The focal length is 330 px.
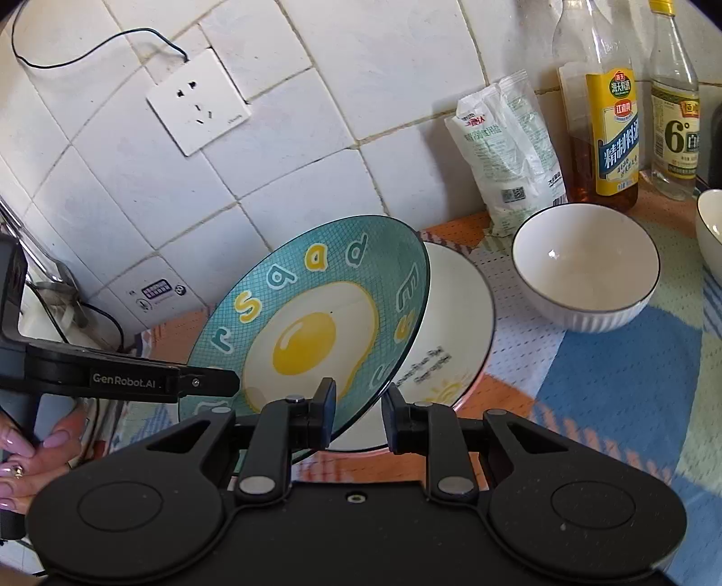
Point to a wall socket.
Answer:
(199, 102)

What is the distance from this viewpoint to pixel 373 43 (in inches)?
9.22

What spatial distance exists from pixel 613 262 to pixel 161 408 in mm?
522

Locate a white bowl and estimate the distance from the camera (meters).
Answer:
[587,271], 0.229 meters

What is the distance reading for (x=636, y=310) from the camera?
161 mm

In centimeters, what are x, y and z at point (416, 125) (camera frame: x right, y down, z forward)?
(6.2, -19.2, 29.8)

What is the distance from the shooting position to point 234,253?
1.363ft

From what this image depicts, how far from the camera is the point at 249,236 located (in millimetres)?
396

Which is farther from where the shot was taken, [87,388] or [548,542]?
[87,388]

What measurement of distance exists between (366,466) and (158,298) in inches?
16.72

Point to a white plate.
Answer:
(456, 329)

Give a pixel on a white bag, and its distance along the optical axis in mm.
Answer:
[510, 149], 262 mm

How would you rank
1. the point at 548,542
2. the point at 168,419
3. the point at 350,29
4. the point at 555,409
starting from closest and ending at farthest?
1. the point at 548,542
2. the point at 555,409
3. the point at 350,29
4. the point at 168,419

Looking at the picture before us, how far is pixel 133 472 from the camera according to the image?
0.173ft

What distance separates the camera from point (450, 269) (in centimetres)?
28.0

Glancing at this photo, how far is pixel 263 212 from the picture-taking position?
1.223ft

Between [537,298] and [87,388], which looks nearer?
[87,388]

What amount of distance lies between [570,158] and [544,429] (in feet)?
1.112

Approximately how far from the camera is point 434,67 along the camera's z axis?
25.0 cm

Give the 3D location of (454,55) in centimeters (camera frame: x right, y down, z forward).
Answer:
(9.5, -24.7, 23.9)

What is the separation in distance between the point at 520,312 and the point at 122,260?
0.519 m
